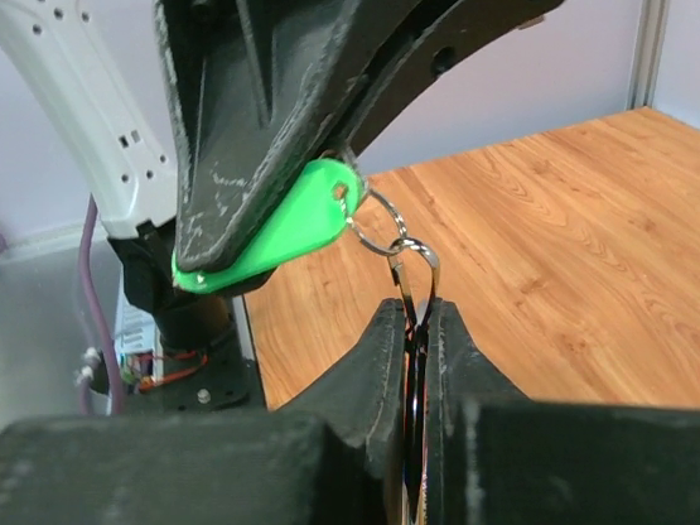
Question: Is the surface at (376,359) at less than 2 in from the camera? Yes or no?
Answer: no

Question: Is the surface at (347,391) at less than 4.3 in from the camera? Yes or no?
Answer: yes

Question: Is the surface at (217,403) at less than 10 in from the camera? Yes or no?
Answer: no

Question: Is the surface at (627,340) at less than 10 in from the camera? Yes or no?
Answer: no

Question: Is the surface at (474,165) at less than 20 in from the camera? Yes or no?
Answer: no

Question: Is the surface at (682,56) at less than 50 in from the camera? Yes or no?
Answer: yes

